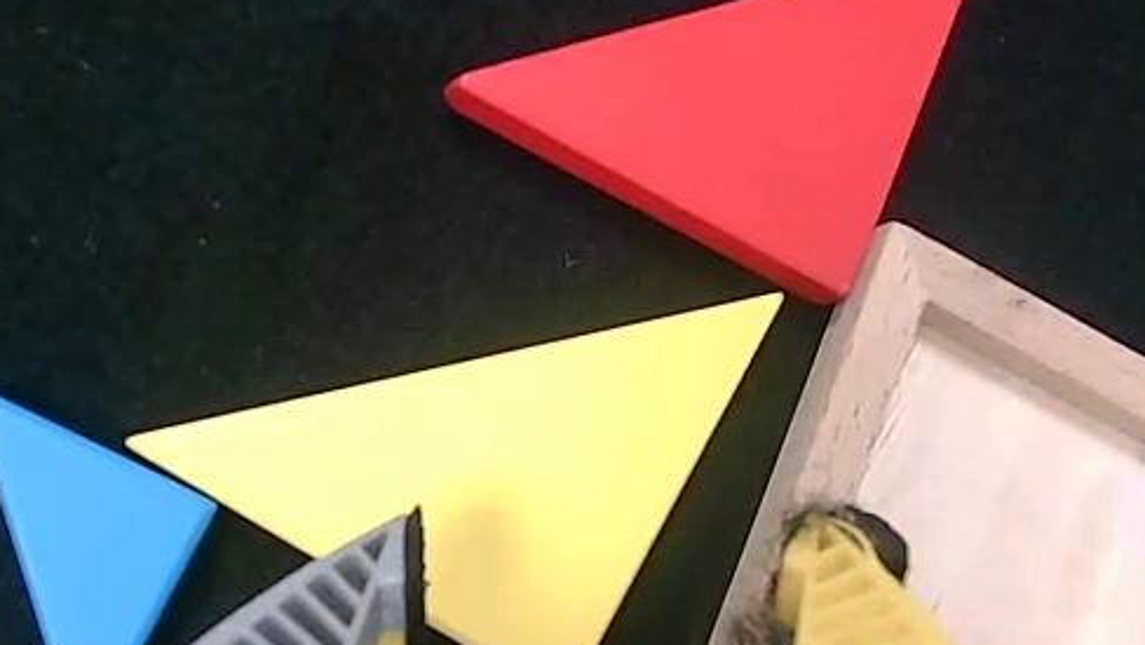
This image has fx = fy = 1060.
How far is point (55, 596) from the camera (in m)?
0.131
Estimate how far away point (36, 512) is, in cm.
13.2
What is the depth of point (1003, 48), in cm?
17.8
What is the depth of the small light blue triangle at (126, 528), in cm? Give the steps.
Real size ~ 2.4 cm
Edge pixels: (19, 562), (211, 502)
Apparent size = sqrt((211 - 19)**2 + (562 - 502)**2) = 201 px
Distance = focal length * real size / apparent size = 1060 * 2.4 / 201 = 12.7 cm
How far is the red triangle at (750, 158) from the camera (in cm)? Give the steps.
Real size ~ 4.3 cm
Edge pixels: (710, 9), (785, 287)
Apparent size = sqrt((785 - 710)**2 + (287 - 9)**2) = 288 px
Distance = focal length * real size / apparent size = 1060 * 4.3 / 288 = 15.8 cm
